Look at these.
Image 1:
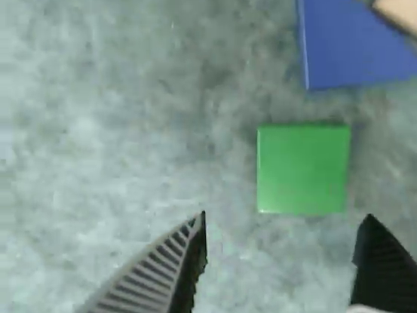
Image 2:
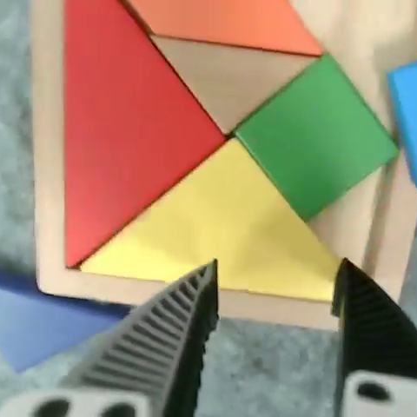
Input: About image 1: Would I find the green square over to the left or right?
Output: right
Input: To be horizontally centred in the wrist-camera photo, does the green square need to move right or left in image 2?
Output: left
